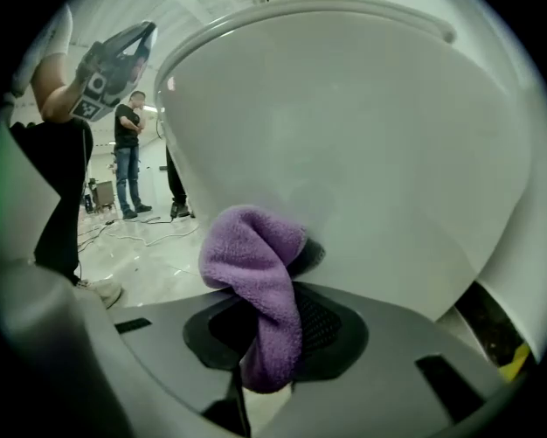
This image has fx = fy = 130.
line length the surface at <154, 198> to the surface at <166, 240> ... 161.3 cm
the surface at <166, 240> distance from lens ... 62.5 cm
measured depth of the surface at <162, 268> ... 41.1 cm
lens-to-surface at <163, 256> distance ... 48.5 cm
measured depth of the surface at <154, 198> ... 160.2 cm
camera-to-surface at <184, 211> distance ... 105.4 cm
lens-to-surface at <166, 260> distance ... 45.9 cm
